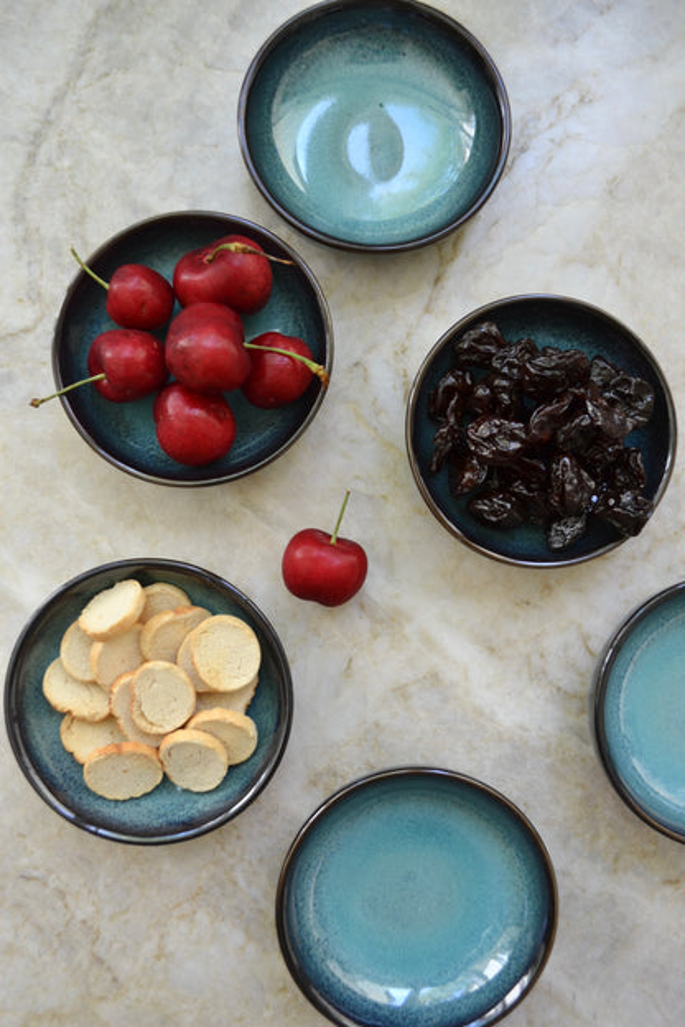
**Question:** Edge to edge, how wide is the bowl with red cherries at (193, 349)? Use centimeters.
**Answer:** 9.0 centimetres

**Question:** Determine the length of the red cherry at (121, 366). Use centimeters.
**Answer:** 4.6 centimetres

**Question:** Find the true width of the bowl of dried prune at (542, 430). Use centimeters.
**Answer:** 9.2 centimetres

